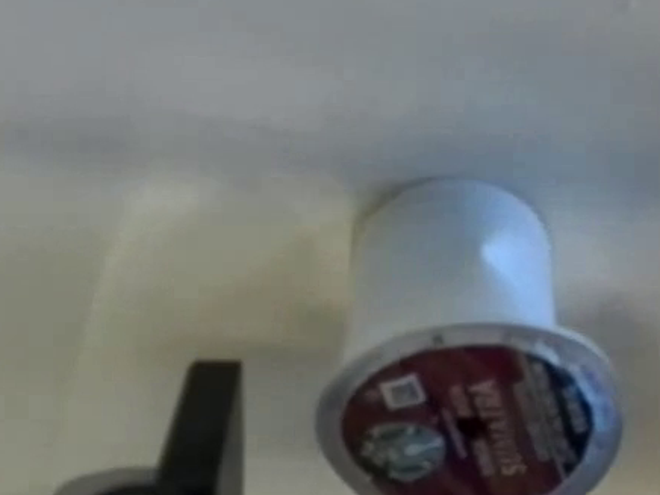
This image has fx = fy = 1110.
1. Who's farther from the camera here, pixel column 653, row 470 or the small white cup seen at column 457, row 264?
Pixel column 653, row 470, by depth.
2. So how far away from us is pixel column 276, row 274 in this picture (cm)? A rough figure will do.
21 cm, roughly.
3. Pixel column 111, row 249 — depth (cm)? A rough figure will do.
Somewhere near 21 cm.
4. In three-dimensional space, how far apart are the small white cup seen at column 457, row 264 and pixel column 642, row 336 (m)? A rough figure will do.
They're about 0.06 m apart.
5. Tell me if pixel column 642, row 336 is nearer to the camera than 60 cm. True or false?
True
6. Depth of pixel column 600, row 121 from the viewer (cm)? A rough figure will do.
Around 19 cm.
